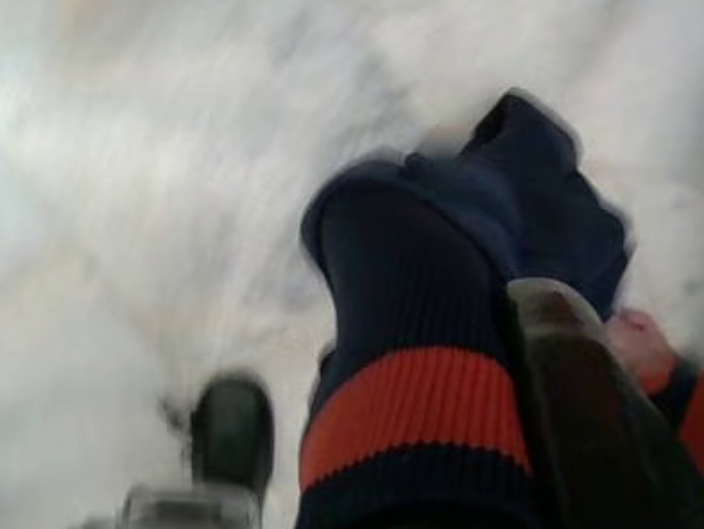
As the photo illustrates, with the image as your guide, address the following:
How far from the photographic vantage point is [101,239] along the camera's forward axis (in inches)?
25.37

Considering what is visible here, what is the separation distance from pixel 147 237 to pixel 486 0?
373 millimetres

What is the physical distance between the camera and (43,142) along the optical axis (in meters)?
0.642

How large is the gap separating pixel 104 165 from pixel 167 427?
0.235 meters

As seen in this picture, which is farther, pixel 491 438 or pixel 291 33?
pixel 291 33

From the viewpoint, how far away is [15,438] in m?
0.633

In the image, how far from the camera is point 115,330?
2.110ft

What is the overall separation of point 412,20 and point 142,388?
0.408m

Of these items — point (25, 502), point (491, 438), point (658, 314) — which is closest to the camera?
point (491, 438)

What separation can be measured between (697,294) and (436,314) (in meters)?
0.811

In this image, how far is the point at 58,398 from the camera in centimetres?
63.7

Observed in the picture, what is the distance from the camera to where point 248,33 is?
25.94 inches

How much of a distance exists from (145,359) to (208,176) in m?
0.170

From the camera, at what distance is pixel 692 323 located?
789mm

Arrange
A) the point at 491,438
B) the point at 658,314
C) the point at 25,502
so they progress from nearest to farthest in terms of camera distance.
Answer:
the point at 491,438 < the point at 25,502 < the point at 658,314

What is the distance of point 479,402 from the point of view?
63 millimetres

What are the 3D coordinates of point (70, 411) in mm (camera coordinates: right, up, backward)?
(-246, -129, -637)

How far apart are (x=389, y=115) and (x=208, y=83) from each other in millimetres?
162

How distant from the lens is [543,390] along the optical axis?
0.211 ft

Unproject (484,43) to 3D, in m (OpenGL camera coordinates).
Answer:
(0.122, 0.201, -0.677)

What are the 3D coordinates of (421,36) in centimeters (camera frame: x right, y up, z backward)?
(6.4, 20.5, -67.1)

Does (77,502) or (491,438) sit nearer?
(491,438)

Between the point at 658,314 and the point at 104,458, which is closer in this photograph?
the point at 104,458
